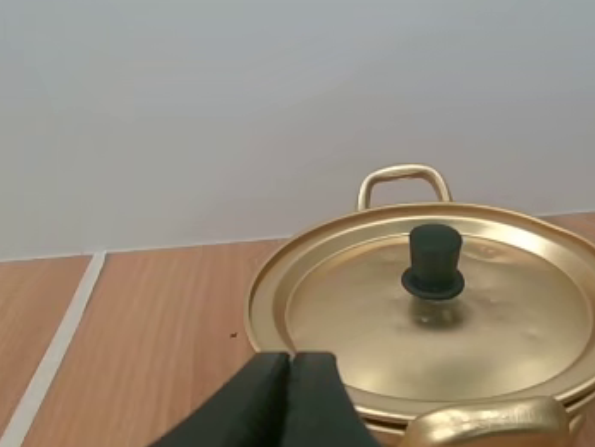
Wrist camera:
farther one between the surface at (489, 233) and the surface at (467, 394) = surface at (489, 233)
distant one of the surface at (222, 290), the surface at (501, 221) = surface at (222, 290)
the surface at (489, 233) → the surface at (467, 394) length (centimeters) = 12.5
measured distance the surface at (222, 290) to the surface at (395, 269) (centimeters) = 17.3
the surface at (98, 290) distance from viewpoint (centimeters) = 46.8
the surface at (501, 221) → the surface at (98, 290) length (centimeters) = 27.5
the surface at (237, 302) distance from lens (centimeters) = 43.9
